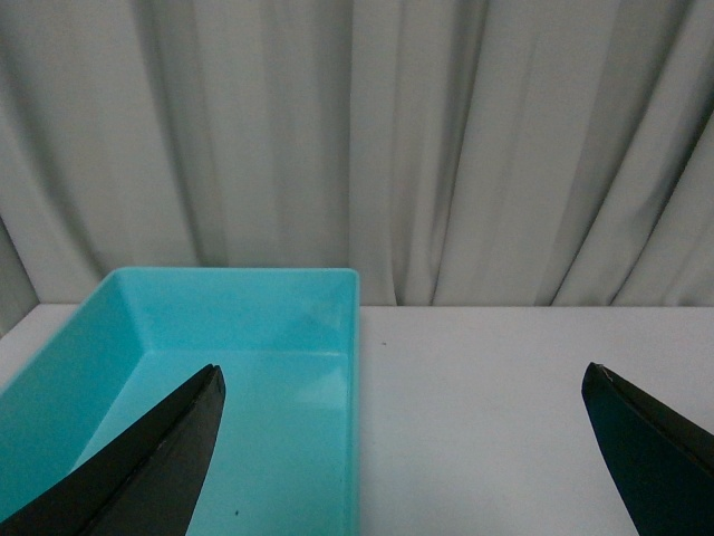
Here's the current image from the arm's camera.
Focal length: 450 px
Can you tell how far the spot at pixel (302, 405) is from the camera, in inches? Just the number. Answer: 16.5
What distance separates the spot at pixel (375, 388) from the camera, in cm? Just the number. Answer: 44.3
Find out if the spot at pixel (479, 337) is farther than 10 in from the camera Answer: yes
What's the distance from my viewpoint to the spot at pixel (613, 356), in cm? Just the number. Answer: 48.9
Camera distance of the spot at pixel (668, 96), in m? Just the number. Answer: 0.393
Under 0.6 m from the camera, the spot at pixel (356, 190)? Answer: yes
